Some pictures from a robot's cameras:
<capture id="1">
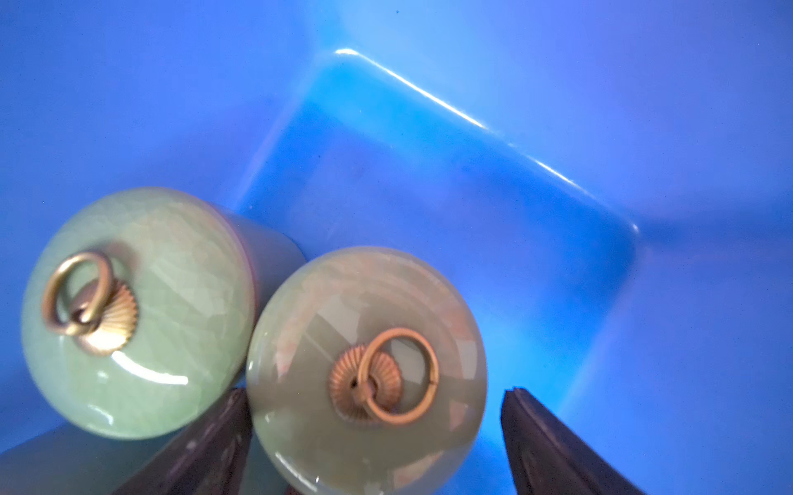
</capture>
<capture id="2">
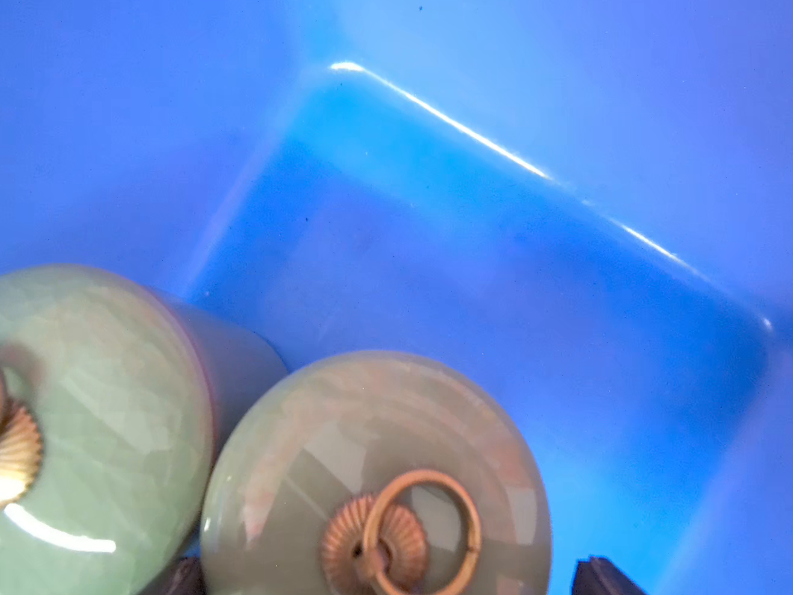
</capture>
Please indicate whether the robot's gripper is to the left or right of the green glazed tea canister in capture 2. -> right
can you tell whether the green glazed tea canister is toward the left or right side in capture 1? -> left
